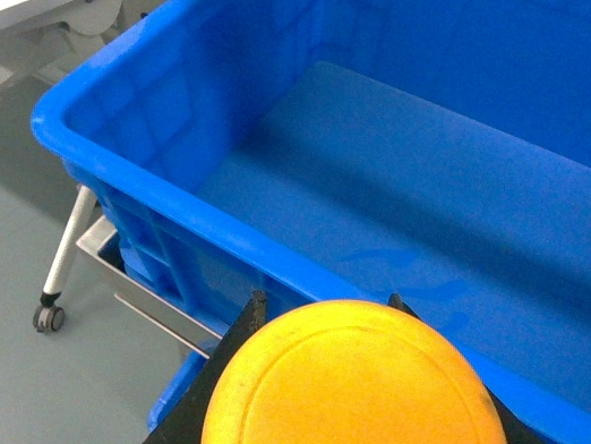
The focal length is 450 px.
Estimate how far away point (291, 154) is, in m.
0.427
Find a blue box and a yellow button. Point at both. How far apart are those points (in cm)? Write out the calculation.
Blue box: at (361, 114), depth ≈ 45.2 cm
Yellow button: at (344, 386), depth ≈ 6.4 cm
Offset across the image ≈ 14.3 cm
Depth offset = 45.2 - 6.4 = 38.8 cm
Straight-line distance = sqrt(offset across the image^2 + depth offset^2) = sqrt(14.3^2 + 38.8^2) = 41.4 cm
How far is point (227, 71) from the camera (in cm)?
35.0
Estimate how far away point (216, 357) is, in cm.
6.8
